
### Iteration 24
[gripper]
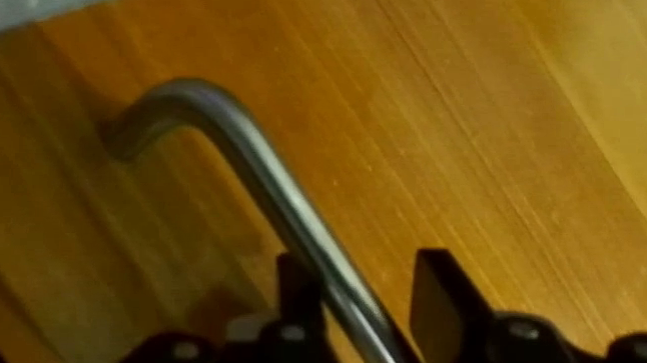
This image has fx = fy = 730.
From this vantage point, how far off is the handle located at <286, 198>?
16.2cm

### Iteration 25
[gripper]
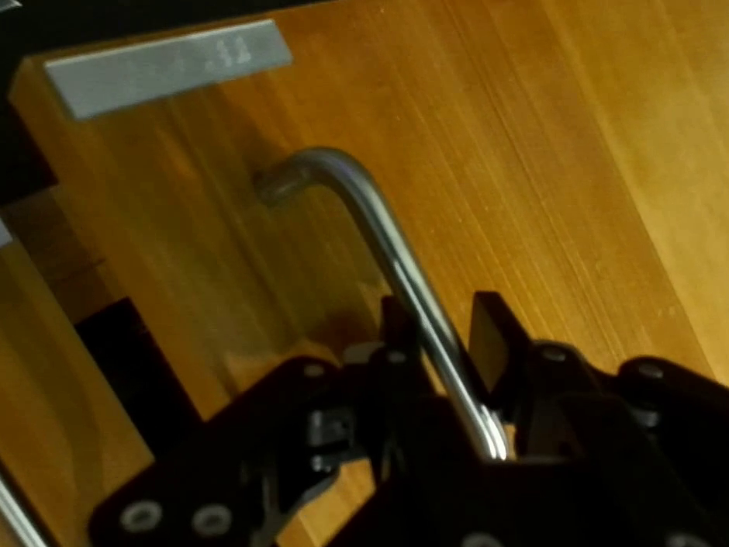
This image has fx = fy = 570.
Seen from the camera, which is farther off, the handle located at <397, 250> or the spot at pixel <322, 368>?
the handle located at <397, 250>
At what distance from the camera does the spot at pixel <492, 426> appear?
15.4cm

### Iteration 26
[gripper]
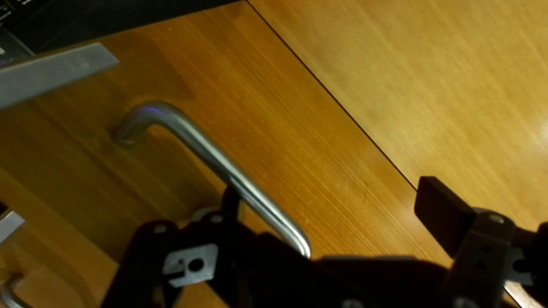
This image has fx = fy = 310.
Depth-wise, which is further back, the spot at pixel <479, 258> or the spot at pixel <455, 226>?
the spot at pixel <455, 226>
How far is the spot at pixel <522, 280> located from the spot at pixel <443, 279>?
6.0cm
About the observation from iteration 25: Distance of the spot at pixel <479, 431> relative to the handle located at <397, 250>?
5.5cm
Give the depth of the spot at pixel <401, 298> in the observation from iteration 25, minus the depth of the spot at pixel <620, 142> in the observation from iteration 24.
-22.2cm
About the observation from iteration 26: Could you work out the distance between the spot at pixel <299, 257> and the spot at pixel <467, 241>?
5.2cm
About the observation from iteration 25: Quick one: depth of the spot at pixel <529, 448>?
12.7cm
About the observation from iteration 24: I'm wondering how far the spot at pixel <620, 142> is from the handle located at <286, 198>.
27.6cm
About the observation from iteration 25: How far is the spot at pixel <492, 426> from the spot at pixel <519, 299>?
11.1cm
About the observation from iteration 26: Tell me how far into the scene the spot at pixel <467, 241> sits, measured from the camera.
9.5cm
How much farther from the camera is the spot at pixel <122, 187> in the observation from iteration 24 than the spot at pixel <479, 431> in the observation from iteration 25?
4.2cm
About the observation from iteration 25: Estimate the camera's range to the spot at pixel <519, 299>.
25.5cm
